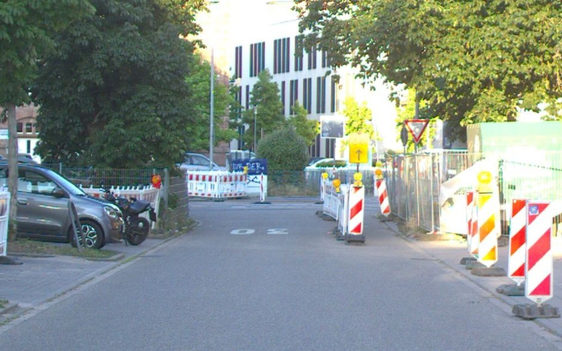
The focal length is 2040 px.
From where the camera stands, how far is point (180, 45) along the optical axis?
1958 inches

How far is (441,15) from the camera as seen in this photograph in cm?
4688

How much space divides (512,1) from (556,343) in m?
28.7

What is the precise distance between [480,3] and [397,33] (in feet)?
8.46

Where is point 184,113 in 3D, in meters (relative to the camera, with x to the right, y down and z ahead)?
(-2.36, -1.51, 49.67)

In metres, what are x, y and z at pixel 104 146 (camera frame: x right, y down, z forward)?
(-4.47, -0.73, 51.76)

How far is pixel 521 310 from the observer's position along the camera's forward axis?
2458 cm

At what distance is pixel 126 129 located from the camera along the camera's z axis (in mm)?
51285

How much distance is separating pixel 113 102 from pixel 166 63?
6.51ft

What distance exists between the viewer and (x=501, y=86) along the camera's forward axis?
53.3 meters

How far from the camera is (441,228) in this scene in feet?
160

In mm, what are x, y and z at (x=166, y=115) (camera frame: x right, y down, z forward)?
(-2788, -1439, 49441)

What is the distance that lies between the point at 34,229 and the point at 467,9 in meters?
16.9

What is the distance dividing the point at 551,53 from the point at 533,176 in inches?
172

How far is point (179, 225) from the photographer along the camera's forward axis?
4926 cm

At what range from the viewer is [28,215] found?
35365mm

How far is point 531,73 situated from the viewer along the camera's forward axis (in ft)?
154
